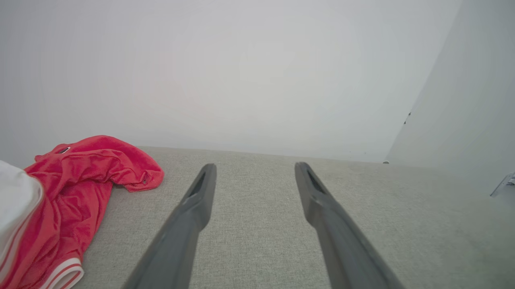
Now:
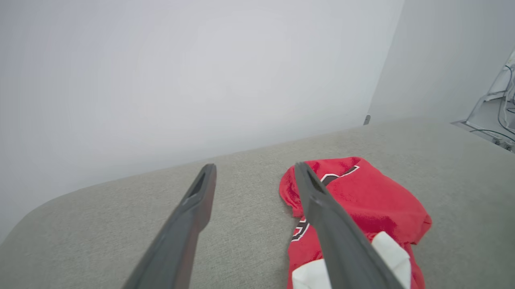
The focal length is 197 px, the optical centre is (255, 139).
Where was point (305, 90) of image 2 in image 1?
[329, 117]
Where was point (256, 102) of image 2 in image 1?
[282, 116]
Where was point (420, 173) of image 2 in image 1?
[426, 207]
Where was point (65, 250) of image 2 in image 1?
hidden
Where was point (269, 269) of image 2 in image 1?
[266, 237]
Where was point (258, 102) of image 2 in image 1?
[285, 117]
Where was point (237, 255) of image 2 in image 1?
[240, 220]
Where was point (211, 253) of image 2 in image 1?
[218, 212]
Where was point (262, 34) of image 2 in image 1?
[302, 60]
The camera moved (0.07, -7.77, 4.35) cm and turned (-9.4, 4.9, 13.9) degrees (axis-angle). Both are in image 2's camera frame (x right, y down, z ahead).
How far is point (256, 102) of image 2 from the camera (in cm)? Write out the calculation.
Same point in image 1: (282, 116)
Lens distortion: small
Corrected for the turn = (282, 116) rotated by (9.4, -4.9, -13.9) degrees = (255, 79)
Disparity in y = 79 - 102 = -23 px
Pixels from centre = 79 - 139 = -60 px
Depth = (focal length * move down - pixels from centre * move ahead) / disparity = (197 * (-7.77) - (-60) * 4.35) / (-23) = (-1530.69 - (-261)) / (-23) = -1269.69 / (-23) = 55.2 cm
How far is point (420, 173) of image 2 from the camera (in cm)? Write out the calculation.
Same point in image 1: (426, 207)
Lens distortion: too large to triangulate
Depth by eye ≈ 36.8 cm
